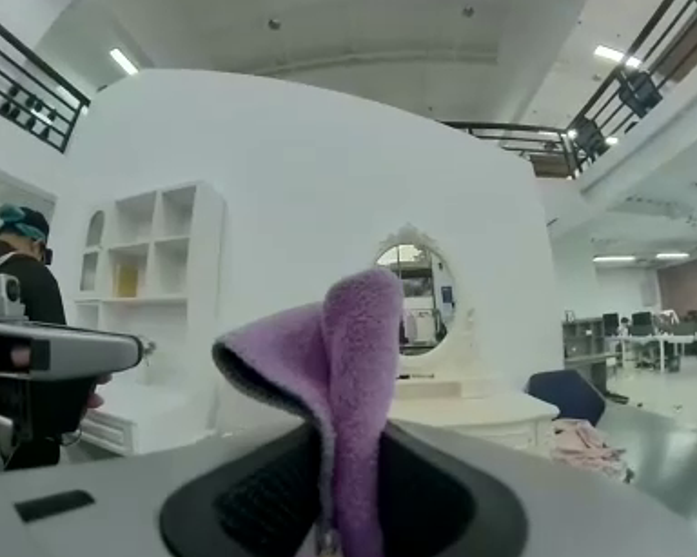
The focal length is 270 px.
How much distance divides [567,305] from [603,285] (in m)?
0.971

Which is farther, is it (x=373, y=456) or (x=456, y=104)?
(x=456, y=104)

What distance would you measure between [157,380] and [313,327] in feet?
5.675

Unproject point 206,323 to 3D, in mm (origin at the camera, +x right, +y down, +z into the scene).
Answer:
(-756, 237, 1338)

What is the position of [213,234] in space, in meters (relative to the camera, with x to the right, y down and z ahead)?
(-0.782, -0.256, 1.481)

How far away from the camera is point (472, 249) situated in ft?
4.404

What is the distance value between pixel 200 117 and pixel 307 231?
54.99 inches

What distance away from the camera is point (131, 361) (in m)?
0.170

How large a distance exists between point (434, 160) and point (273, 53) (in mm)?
4973

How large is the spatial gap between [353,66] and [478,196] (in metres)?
4.915

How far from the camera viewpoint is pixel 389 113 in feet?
5.238

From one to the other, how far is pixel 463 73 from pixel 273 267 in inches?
222.14

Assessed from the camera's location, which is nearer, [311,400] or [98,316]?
[311,400]

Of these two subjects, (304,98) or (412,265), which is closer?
(412,265)

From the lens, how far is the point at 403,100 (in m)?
5.237

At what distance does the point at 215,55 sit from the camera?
412.2cm

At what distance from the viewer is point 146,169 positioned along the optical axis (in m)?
1.772

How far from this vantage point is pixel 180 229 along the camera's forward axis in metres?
1.524

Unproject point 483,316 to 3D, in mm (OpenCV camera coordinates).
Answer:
(671, 186, 1265)

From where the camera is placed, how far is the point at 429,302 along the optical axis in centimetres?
135.4

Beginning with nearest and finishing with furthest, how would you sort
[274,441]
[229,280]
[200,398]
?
1. [274,441]
2. [200,398]
3. [229,280]

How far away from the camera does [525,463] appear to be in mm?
61

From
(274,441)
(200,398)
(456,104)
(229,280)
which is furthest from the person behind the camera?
(456,104)
